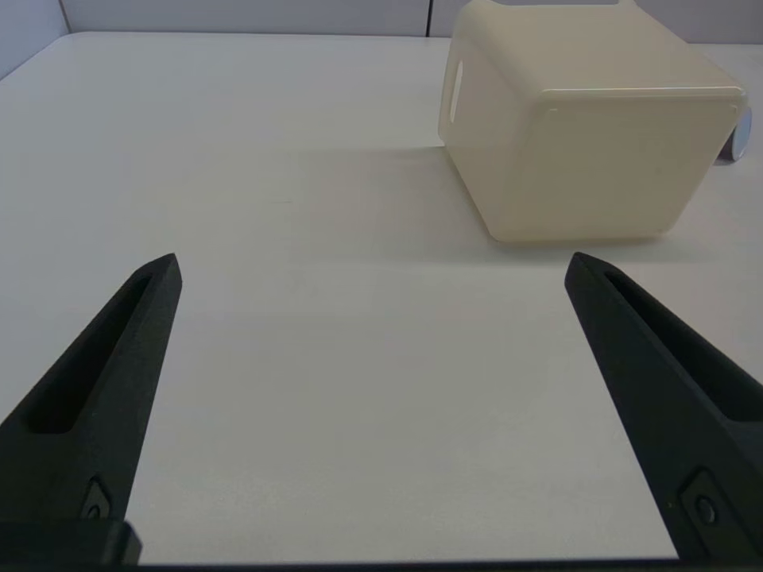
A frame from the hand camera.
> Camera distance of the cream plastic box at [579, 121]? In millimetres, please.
238
